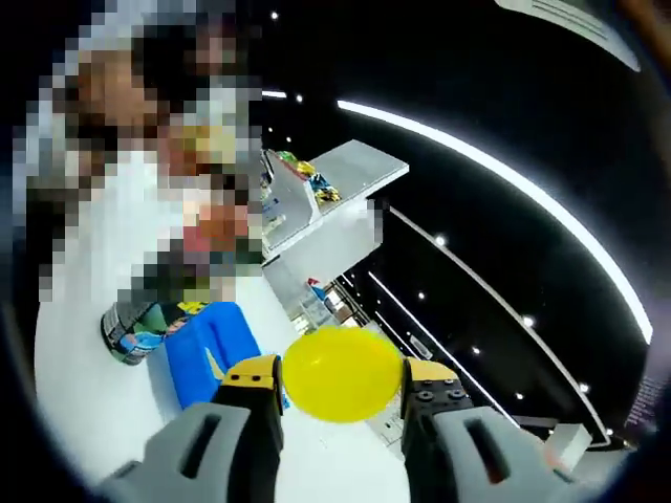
more distant of the point at (373, 340) / the point at (486, 303):
the point at (486, 303)
depth of the point at (484, 146):
1.7 m
closer: the point at (359, 103) or the point at (318, 324):
the point at (359, 103)
farther target (the point at (423, 408), the point at (360, 220)):
the point at (360, 220)
